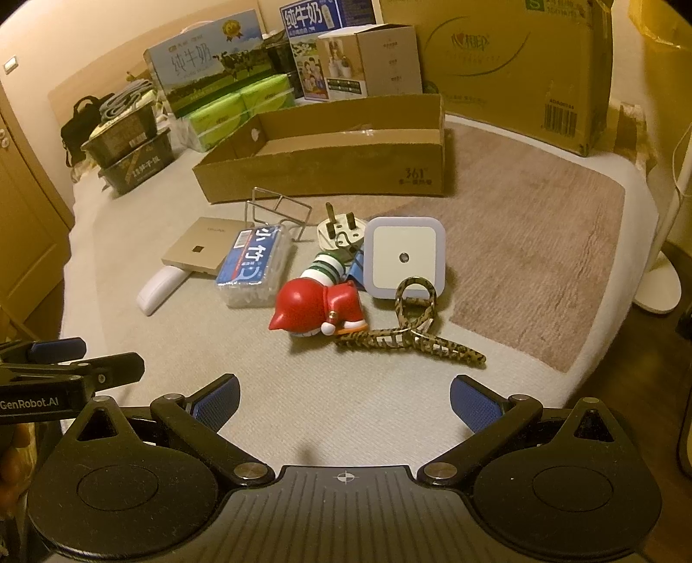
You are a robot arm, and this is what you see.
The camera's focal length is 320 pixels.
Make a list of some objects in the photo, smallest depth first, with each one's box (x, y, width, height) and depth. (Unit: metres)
red figurine toy: [269, 251, 99, 86], 0.237 m
large cardboard box: [193, 94, 251, 109], 0.312 m
large cardboard box: [317, 24, 105, 76], 0.419 m
large cardboard box: [144, 10, 130, 107], 0.534 m
black plastic container: [82, 102, 75, 67], 0.540 m
green tissue pack: [183, 93, 66, 59], 0.590 m
black plastic container: [102, 128, 72, 67], 0.606 m
green tissue pack: [239, 74, 56, 44], 0.644 m

